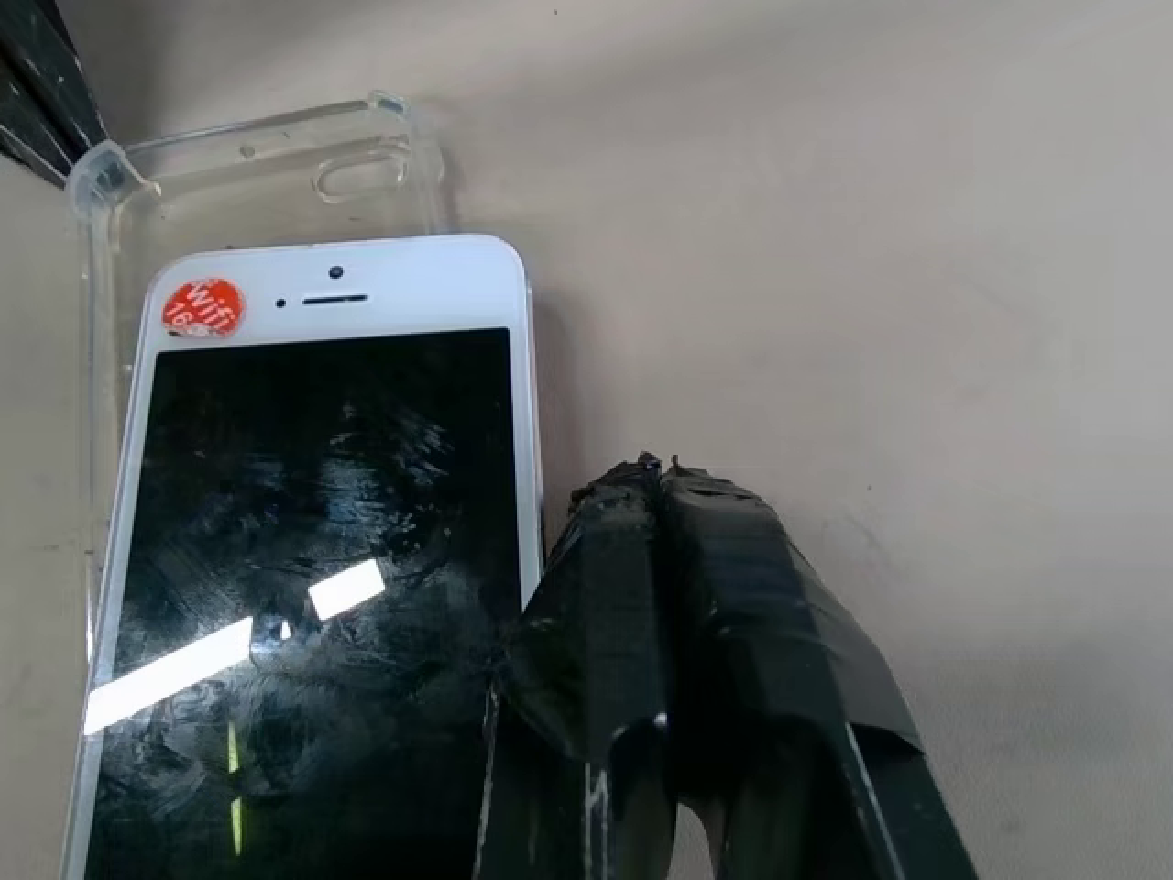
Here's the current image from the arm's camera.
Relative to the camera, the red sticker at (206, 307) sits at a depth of 11cm.
